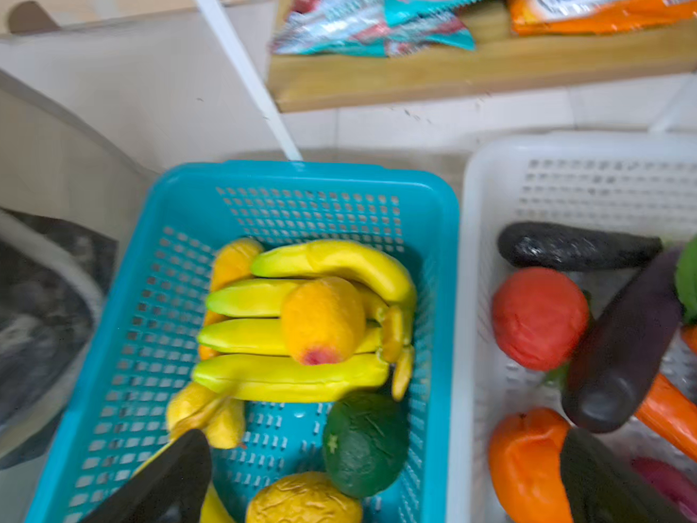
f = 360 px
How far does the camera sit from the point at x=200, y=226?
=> 356mm.
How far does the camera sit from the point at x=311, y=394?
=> 309mm.
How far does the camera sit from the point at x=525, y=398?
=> 292mm.
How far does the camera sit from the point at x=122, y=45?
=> 576mm.
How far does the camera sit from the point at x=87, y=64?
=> 578mm.
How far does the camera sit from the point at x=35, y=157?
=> 295mm.
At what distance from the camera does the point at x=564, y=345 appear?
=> 246mm.
